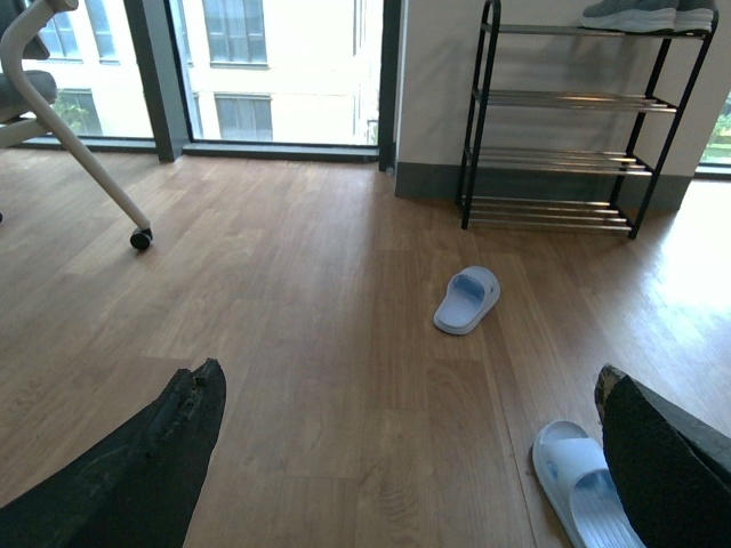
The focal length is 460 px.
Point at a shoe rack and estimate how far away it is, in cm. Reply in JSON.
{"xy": [625, 166], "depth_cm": 133.3}
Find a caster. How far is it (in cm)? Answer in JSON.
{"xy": [141, 240], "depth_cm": 114.6}
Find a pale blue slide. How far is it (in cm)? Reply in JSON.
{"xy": [572, 470], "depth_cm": 58.1}
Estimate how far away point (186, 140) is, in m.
1.821
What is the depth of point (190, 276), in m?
1.053
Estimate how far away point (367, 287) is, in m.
1.025
